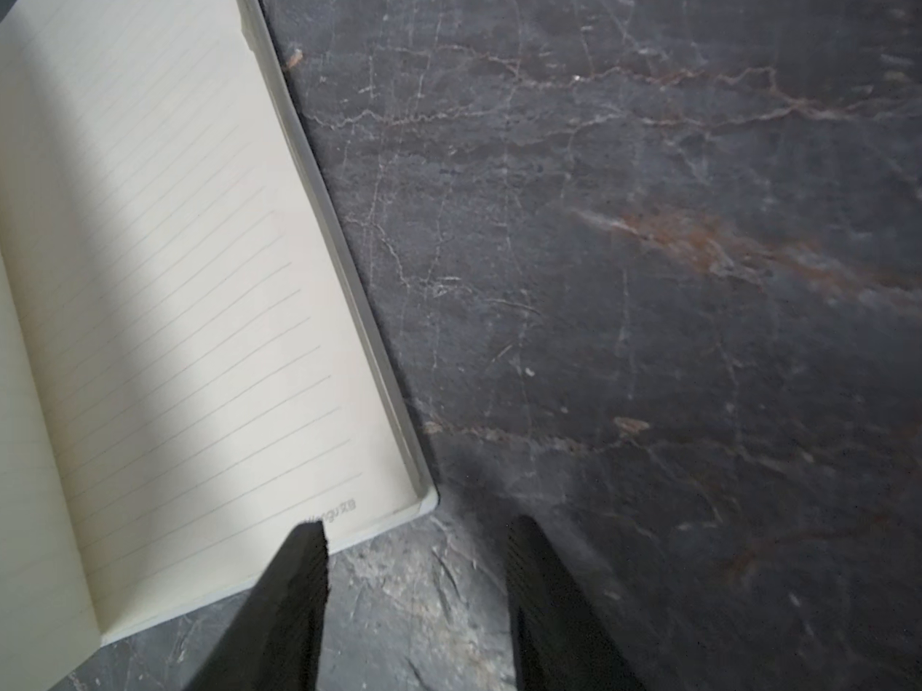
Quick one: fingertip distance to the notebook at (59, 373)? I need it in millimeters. 167 millimeters.
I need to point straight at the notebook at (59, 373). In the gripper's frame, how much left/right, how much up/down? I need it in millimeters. Shift 138 millimeters left and 25 millimeters down.
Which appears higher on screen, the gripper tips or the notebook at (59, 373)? The notebook at (59, 373) is higher in the frame.
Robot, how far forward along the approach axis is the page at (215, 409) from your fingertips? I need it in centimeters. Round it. Approximately 6 centimeters.
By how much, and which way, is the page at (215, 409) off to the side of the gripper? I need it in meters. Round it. From here, 0.06 meters left.
